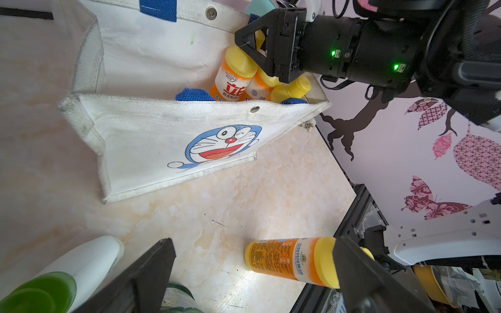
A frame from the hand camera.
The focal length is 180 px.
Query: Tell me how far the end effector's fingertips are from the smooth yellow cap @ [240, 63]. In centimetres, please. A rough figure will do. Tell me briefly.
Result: roughly 24 cm
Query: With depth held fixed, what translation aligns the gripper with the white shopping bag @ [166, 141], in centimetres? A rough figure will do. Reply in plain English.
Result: 9 cm to the left and 1 cm up to line up with the white shopping bag.
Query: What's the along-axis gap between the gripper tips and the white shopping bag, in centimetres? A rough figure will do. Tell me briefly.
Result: Something like 11 cm.
